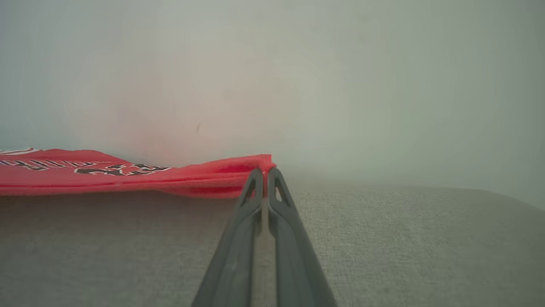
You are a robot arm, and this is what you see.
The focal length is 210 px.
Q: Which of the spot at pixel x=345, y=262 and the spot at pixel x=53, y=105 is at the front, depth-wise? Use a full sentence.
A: Of the spot at pixel x=345, y=262 and the spot at pixel x=53, y=105, the shallower in depth is the spot at pixel x=345, y=262.
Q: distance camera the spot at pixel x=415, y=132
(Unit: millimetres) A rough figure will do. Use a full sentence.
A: The spot at pixel x=415, y=132 is at a depth of 352 millimeters.
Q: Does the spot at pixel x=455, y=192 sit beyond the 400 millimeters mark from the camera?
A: no
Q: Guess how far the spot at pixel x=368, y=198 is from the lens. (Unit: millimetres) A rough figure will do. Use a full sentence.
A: The spot at pixel x=368, y=198 sits 205 millimeters from the camera.
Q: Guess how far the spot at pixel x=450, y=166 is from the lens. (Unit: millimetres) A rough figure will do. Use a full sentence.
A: From the lens, the spot at pixel x=450, y=166 is about 379 millimeters away.
